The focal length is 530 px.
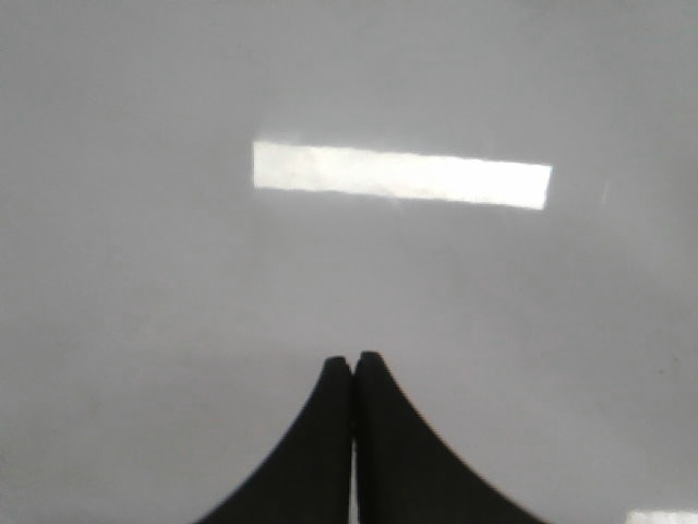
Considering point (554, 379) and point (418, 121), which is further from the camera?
point (418, 121)

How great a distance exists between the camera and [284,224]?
0.217 metres

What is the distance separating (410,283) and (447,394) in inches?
1.74

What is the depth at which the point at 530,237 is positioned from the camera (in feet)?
0.714

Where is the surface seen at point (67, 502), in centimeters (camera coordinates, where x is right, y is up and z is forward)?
(-9.9, -8.7, 18.5)

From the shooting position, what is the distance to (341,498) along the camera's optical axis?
0.217 ft

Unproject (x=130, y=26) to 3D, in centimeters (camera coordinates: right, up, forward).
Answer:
(-10.2, 10.2, 24.7)

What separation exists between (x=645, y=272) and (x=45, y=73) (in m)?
0.268

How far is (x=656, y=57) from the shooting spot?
24.4 centimetres

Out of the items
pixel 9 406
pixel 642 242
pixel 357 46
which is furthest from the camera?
pixel 357 46

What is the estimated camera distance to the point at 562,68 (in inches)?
9.53

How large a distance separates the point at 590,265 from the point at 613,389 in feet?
0.156

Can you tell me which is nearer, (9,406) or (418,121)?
(9,406)

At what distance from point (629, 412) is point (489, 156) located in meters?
0.113

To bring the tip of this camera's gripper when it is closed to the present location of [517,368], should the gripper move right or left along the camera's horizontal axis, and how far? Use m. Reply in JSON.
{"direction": "right", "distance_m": 0.062}

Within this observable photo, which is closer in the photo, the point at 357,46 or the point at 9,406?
the point at 9,406

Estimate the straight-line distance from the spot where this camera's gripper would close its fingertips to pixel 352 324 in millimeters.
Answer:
89

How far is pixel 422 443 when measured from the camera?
0.261 ft

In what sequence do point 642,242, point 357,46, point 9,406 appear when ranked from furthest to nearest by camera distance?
point 357,46 > point 642,242 > point 9,406

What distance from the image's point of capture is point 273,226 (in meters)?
0.217

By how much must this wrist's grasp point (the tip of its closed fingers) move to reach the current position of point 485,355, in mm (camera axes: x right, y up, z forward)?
(50, -8, 87)

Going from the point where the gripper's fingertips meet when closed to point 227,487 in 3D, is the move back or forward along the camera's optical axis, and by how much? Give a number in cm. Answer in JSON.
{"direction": "forward", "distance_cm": 7.1}

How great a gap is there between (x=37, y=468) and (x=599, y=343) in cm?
21.0

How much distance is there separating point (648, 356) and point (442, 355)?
7.8 cm

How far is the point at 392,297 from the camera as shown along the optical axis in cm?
21.0

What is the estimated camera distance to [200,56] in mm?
242

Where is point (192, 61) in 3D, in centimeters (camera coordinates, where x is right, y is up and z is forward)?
(-7.2, 8.5, 24.1)
